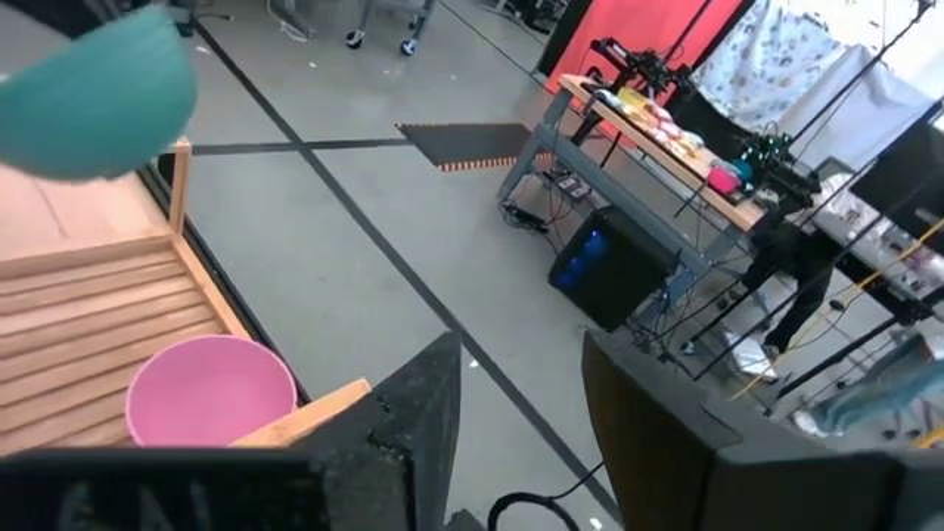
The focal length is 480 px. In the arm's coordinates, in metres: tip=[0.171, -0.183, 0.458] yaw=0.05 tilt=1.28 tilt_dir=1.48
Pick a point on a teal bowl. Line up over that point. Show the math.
Teal bowl: at (96, 105)
Spot straight below the gripper: below the picture
Error right in the picture ≈ -0.205 m
Error up in the picture ≈ 0.205 m
Picture right, in the arm's axes = (cos(yaw), sin(yaw)) = (cos(0.05), sin(0.05)) = (0.999, 0.050)
Picture up, in the arm's axes = (-sin(yaw), cos(yaw)) = (-0.050, 0.999)
Move = error right × picture right + error up × picture up = -0.205 × (0.999, 0.050) + 0.205 × (-0.050, 0.999) = (-0.215, 0.195) m
Target = tip + move = (0.171, -0.183) + (-0.215, 0.195) = (-0.044, 0.012) m
Length of the move = √((-0.215)² + 0.195²) = 0.290 m
Lined up before moving (within 0.02 m)? 0.290 ≥ 0.02, so no
